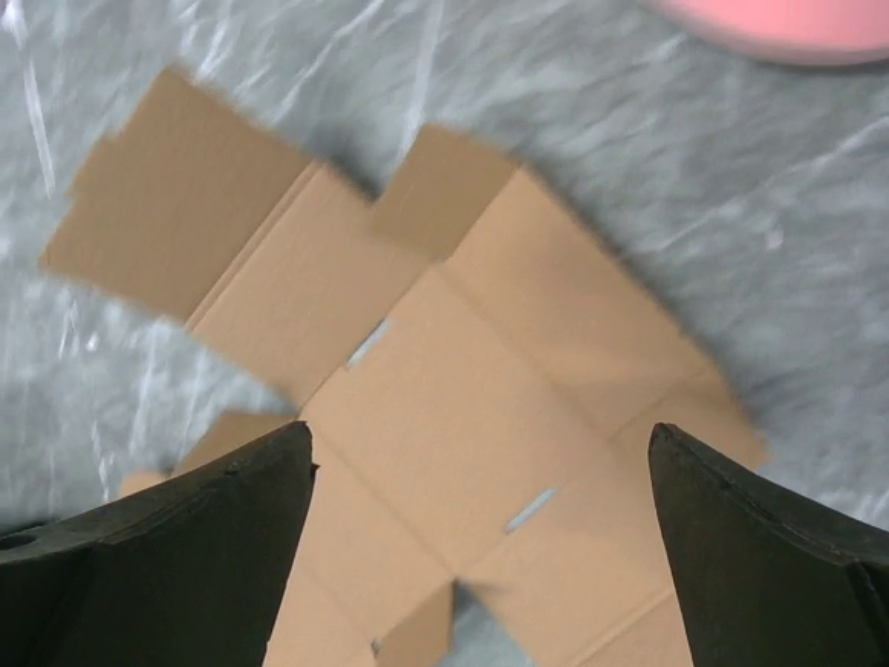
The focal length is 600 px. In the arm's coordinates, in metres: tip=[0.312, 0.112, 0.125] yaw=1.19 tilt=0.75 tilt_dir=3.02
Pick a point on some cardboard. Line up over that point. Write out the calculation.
Cardboard: pixel (481, 374)
Spot straight below the gripper: (554, 367)
Error right in the picture: about -0.033 m
Error up in the picture: about -0.004 m
Picture right, in the arm's axes = (cos(yaw), sin(yaw)) = (cos(1.19), sin(1.19)) = (0.372, 0.928)
Picture up, in the arm's axes = (-sin(yaw), cos(yaw)) = (-0.928, 0.372)
Move = error right * picture right + error up * picture up = -0.033 * (0.372, 0.928) + (-0.004) * (-0.928, 0.372) = (-0.009, -0.032) m
Target = tip + move = (0.312, 0.112) + (-0.009, -0.032) = (0.303, 0.080) m
Distance to move = sqrt((-0.009)^2 + (-0.032)^2) = 0.033 m
Lined up already (within 0.02 m)? 0.033 >= 0.02, so no
